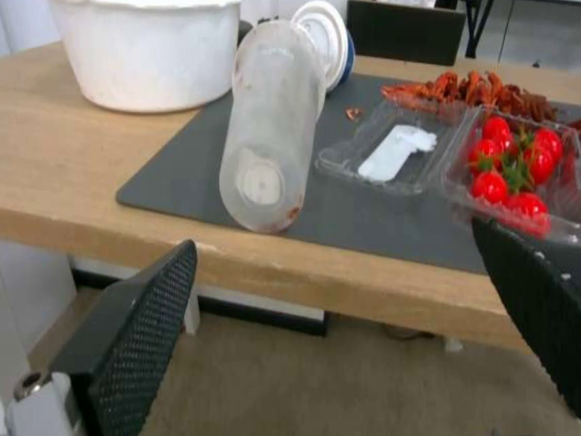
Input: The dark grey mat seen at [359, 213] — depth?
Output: 10.5 in
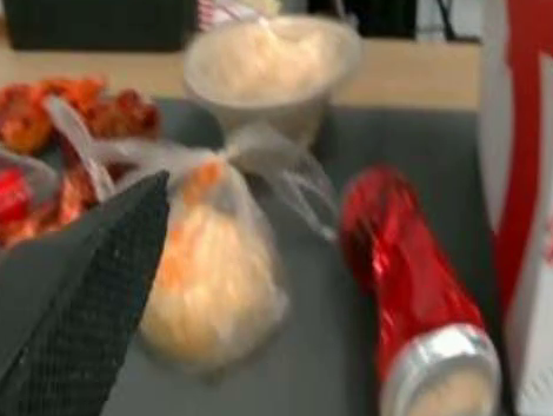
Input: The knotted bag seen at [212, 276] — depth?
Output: 13.0 in
